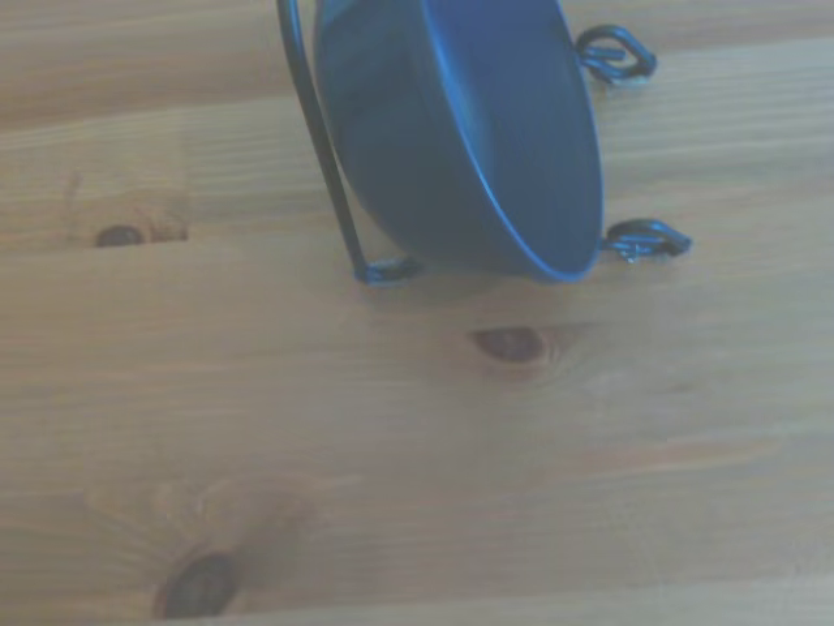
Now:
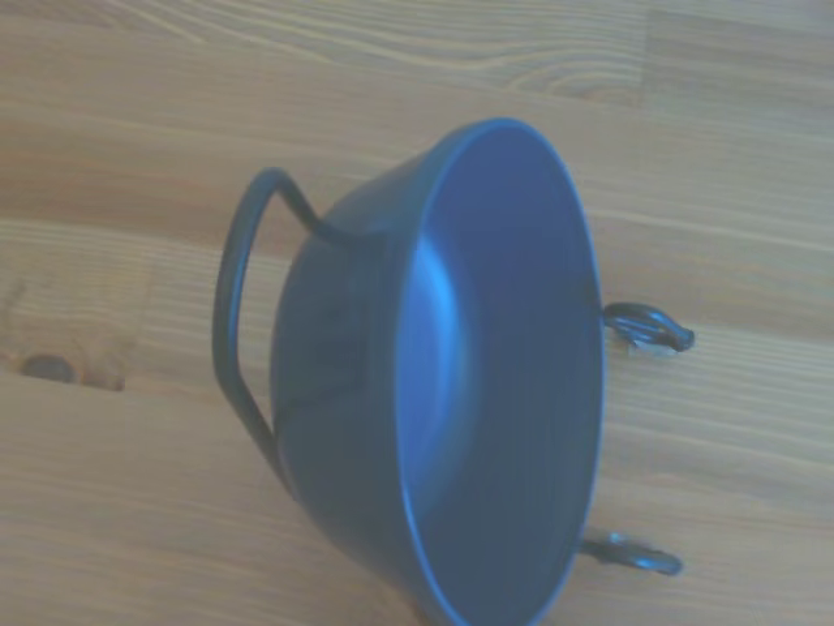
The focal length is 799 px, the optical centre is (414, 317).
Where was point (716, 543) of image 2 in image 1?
[717, 224]
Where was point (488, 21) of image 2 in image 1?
out of view
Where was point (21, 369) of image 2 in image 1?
[96, 243]
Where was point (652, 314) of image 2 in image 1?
[615, 32]
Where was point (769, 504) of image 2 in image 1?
[754, 181]
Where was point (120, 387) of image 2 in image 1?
[185, 237]
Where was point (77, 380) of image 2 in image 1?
[147, 239]
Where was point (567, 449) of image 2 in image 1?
[574, 170]
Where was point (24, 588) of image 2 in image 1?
[153, 412]
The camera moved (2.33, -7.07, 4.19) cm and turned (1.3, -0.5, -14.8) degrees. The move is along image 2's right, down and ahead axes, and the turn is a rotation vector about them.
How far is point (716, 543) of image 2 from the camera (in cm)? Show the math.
Same point in image 1: (717, 224)
Lens distortion: small
Without the rotation = (717, 224) rotated by (-1.3, 0.5, 14.8) degrees = (736, 323)
Parallax in y = 323 − 543 = -220 px
Pixels from centre = 323 − 317 = 6 px
Depth = (focal length × move down − pixels from centre × move ahead) ÷ parallax = (799 × (-7.07) − 6 × 4.19) ÷ (-220) = (-5648.93 − 25.14) ÷ (-220) = -5674.07 ÷ (-220) = 25.8 cm
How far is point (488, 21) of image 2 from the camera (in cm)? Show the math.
Same point in image 1: out of view, so can't triangulate
Depth ≈ 31.4 cm
